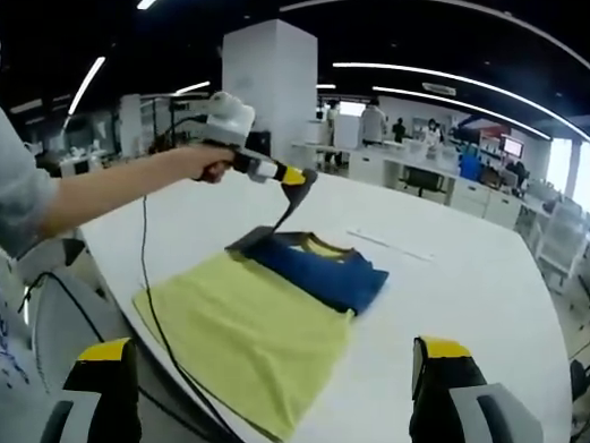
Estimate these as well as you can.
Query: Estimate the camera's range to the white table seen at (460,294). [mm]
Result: 429 mm
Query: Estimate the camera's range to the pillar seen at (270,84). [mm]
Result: 2689 mm
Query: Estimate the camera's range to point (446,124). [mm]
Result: 5216 mm
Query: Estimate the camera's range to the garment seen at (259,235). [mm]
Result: 628 mm
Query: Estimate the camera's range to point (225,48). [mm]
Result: 2806 mm
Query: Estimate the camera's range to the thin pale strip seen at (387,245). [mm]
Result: 623 mm
